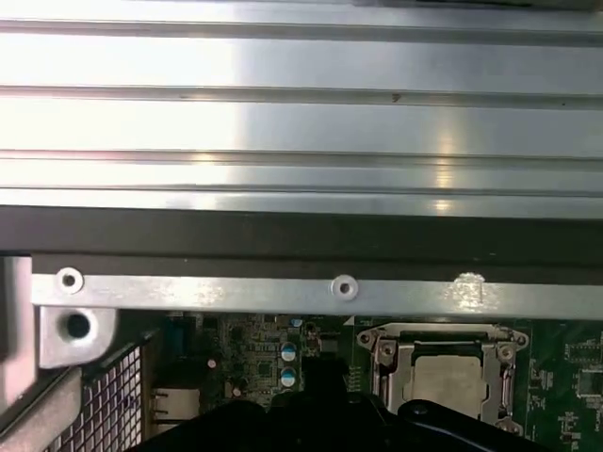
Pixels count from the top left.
(1) Depth reading at the spot at (433,421) in centimeters?
Solution: 10.5
(2) Depth reading at the spot at (210,305) in centimeters?
Solution: 6.7
(3) Depth reading at the spot at (488,353) in centimeters?
Solution: 21.8
(4) Depth reading at the spot at (451,379) in centimeters?
Solution: 21.7
(5) Depth reading at the spot at (418,379) in centimeters?
Solution: 21.8
(6) Depth reading at the spot at (178,378) in centimeters?
Solution: 20.3
(7) Give me the depth of the spot at (571,435). In centimeters, please.
Solution: 22.9
